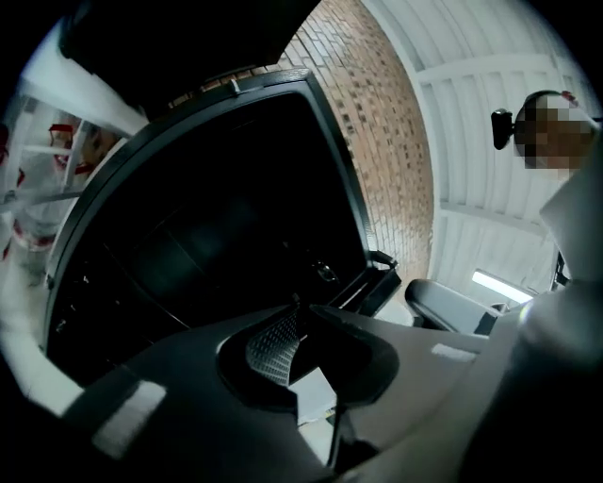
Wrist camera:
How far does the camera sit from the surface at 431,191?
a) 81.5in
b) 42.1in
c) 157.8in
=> b) 42.1in
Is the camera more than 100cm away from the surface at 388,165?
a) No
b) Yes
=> a) No
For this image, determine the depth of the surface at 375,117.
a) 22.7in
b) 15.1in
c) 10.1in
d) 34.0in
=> a) 22.7in
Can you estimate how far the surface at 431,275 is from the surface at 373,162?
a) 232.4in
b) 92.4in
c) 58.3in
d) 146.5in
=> b) 92.4in
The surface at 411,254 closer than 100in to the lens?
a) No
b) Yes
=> b) Yes
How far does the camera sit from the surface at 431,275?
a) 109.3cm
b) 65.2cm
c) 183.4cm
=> c) 183.4cm
